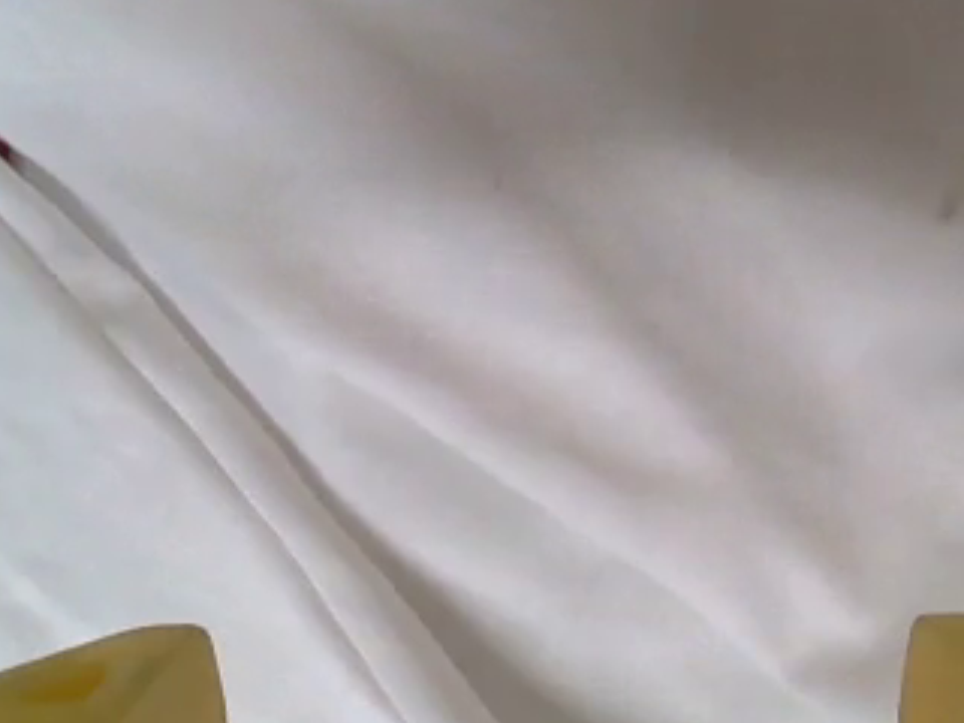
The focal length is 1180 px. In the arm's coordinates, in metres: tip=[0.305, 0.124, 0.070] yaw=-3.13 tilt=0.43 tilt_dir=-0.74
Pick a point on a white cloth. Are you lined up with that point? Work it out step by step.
White cloth: pixel (670, 209)
Spot straight below the gripper: (705, 435)
Offset right in the picture ≈ -0.004 m
Offset up in the picture ≈ 0.029 m
Picture right, in the arm's axes = (cos(yaw), sin(yaw)) = (cos(-3.13), sin(-3.13)) = (-1.000, -0.012)
Picture up, in the arm's axes = (-sin(yaw), cos(yaw)) = (0.012, -1.000)
Move = offset right × picture right + offset up × picture up = -0.004 × (-1.000, -0.012) + 0.029 × (0.012, -1.000) = (0.004, -0.029) m
Goal = tip + move = (0.305, 0.124) + (0.004, -0.029) = (0.309, 0.095) m
Distance to move = √(0.004² + (-0.029)²) = 0.029 m
Lined up (within 0.02 m)? 0.029 ≥ 0.02, so no
